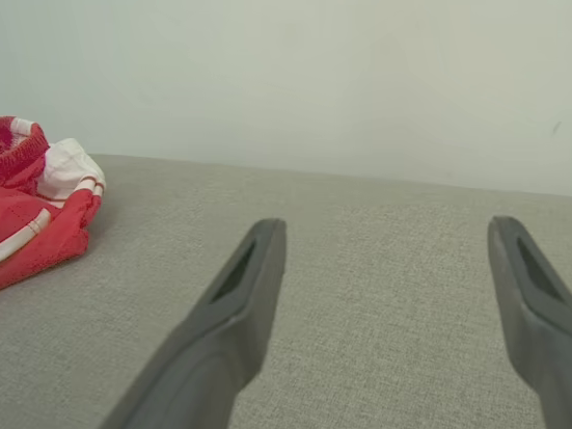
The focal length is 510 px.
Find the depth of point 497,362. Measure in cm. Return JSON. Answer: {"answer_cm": 24.0}
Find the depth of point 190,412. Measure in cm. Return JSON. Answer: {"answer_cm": 7.2}
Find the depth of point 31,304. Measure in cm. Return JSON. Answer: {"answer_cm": 36.5}
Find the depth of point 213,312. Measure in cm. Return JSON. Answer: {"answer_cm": 8.6}
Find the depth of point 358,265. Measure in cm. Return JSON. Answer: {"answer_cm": 32.8}
